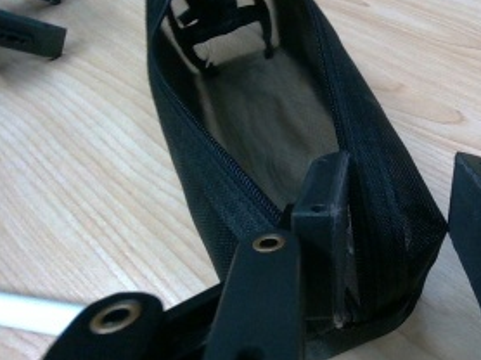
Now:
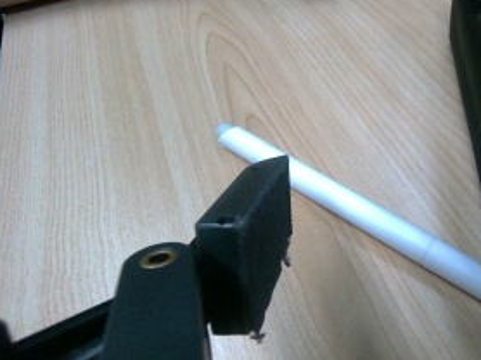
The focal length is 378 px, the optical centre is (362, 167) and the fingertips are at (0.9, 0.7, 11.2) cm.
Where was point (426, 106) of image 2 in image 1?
[143, 174]
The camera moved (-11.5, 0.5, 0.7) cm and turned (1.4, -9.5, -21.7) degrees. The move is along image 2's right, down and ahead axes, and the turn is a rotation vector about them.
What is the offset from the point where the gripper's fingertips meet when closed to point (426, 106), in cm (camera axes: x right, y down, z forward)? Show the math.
Same point in image 1: (143, 174)
Lens distortion: small
With the camera's turn undone = (143, 174) rotated by (-1.4, 9.5, 21.7) degrees = (229, 118)
Parallax in x = 229 - 426 = -197 px
Pixels from centre = 229 - 362 = -133 px
Depth = (focal length × move right - pixels from centre × move ahead) / parallax = (378 × (-11.5) - (-133) × 0.7) / (-197) = (-4347 - (-93.1)) / (-197) = -4253.9 / (-197) = 21.6 cm
Right of the camera = (x - centre x) × depth / focal length = (426 - 362) × 21.6 / 378 = 3.7 cm
Down from the camera = (y - centre y) × depth / focal length = (106 - 167) × 21.6 / 378 = -3.5 cm
Offset = (right, down, depth) - fingertips = (3.7, -3.5, 21.6) - (0.9, 0.7, 11.2) = (2.8, -4.2, 10.4) cm
Between the fingers? no
